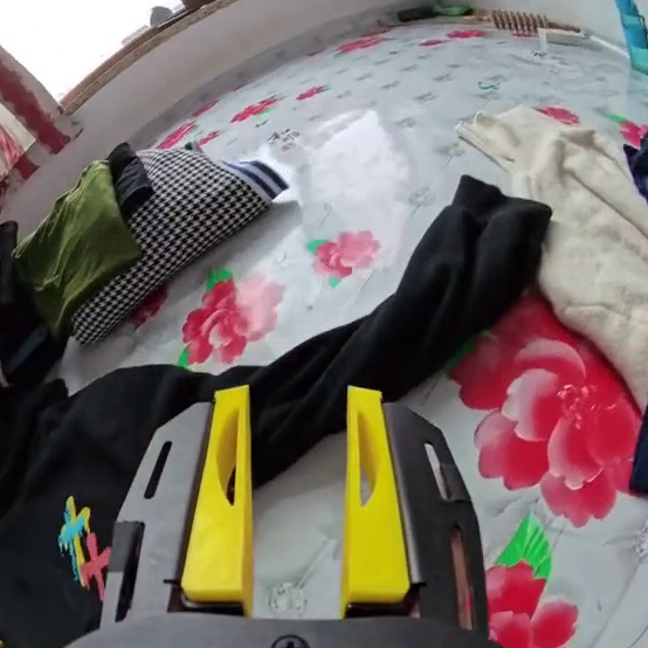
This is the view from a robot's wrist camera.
Q1. Estimate how far from the lens the surface at [531, 350] is. In inches, please. Tell me briefly.
A1. Estimated at 11.5 inches.

Q2. Estimate how far from the lens the surface at [152, 339] is. In inches, please. Tell me briefly.
A2. Estimated at 19.0 inches.

Q3. Estimate how far from the lens the surface at [64, 495] is. In inches, please. Tell me briefly.
A3. Estimated at 13.6 inches.

Q4. Estimate how far from the lens the surface at [441, 151] is. In inches, please. Tell me briefly.
A4. Estimated at 20.2 inches.

Q5. Estimate how far from the lens the surface at [96, 146] is. In inches, please. Tell me briefly.
A5. Estimated at 52.2 inches.

Q6. Estimate how far from the lens the surface at [92, 376] is. In inches, please. Tell me briefly.
A6. Estimated at 19.4 inches.

Q7. Now find how far the surface at [441, 151] is from the surface at [152, 339]. In inches, please. Tell me briefly.
A7. Best guess: 22.3 inches.

